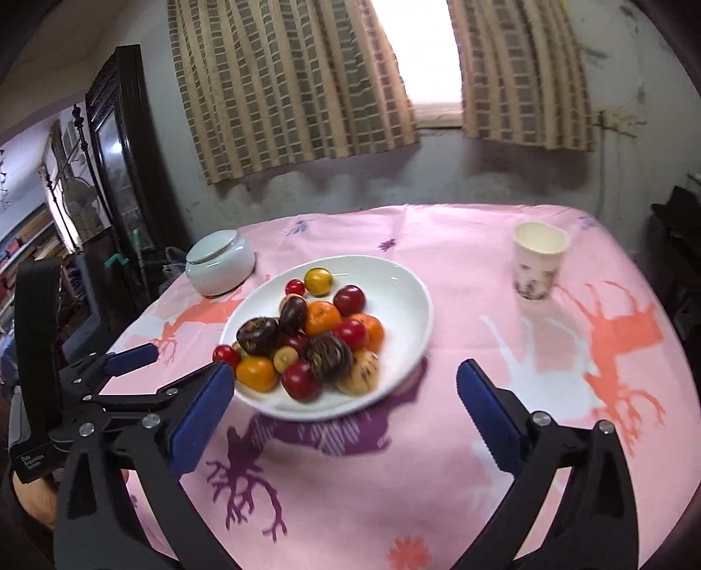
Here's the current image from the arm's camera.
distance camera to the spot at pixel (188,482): 7.2 inches
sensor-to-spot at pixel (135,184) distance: 39.0 inches
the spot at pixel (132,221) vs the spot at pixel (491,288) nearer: the spot at pixel (491,288)
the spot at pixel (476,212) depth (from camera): 18.1 inches
